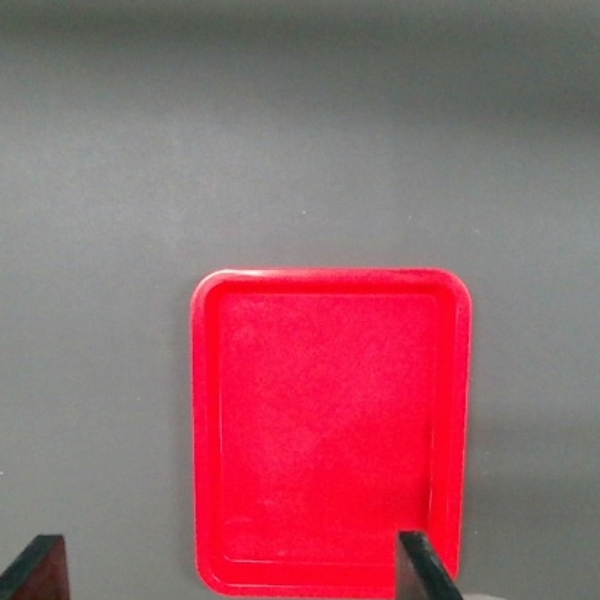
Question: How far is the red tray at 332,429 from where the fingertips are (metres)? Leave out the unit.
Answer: 0.421

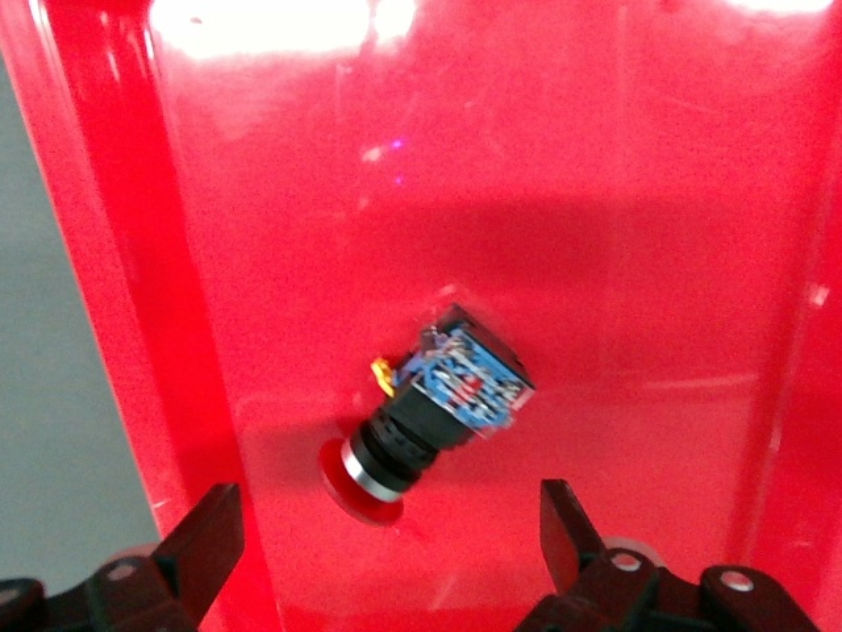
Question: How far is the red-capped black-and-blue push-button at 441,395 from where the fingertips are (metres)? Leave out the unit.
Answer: 0.042

